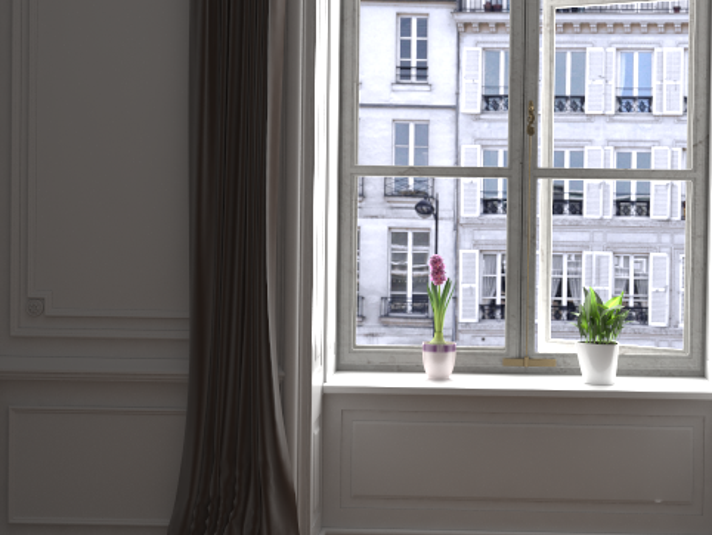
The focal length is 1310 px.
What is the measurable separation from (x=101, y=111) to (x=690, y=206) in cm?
233

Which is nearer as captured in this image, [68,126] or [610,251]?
[68,126]

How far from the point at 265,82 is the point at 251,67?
0.22 ft

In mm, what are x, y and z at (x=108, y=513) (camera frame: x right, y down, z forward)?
(-850, 847, 4617)

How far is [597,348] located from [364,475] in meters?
0.99

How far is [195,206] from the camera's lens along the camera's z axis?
14.4ft

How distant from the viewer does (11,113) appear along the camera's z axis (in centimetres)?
456

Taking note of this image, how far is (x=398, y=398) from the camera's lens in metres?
4.86

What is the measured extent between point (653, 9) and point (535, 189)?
3.18m

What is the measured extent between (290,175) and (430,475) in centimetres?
127

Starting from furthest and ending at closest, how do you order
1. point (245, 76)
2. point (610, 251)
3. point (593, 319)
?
point (610, 251), point (593, 319), point (245, 76)

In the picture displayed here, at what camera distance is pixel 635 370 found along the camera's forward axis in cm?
510

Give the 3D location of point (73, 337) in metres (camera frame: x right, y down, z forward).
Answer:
(-0.97, 0.24, 4.58)

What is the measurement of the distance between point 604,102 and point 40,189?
4.24m

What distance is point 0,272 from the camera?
4606 millimetres

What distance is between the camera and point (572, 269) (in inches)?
312

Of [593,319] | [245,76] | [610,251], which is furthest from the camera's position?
[610,251]

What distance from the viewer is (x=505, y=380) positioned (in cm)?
496

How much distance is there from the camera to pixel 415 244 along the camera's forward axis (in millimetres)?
7990

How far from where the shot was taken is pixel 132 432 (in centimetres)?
459

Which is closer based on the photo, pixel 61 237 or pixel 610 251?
pixel 61 237

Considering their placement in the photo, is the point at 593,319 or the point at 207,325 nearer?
the point at 207,325

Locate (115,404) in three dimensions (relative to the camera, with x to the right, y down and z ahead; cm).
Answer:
(-83, 47, 460)
